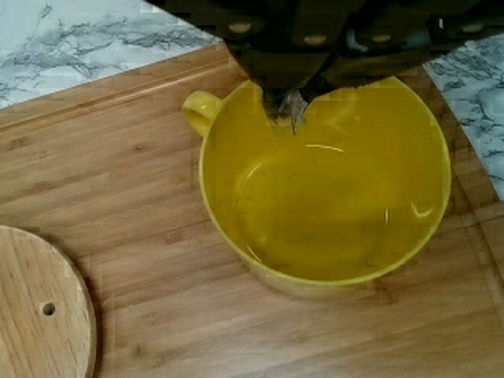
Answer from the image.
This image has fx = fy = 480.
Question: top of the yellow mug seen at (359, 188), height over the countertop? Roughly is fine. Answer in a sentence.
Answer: Its top is 10 cm up.

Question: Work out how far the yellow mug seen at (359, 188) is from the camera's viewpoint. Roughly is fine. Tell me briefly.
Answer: Roughly 28 cm from the viewpoint.

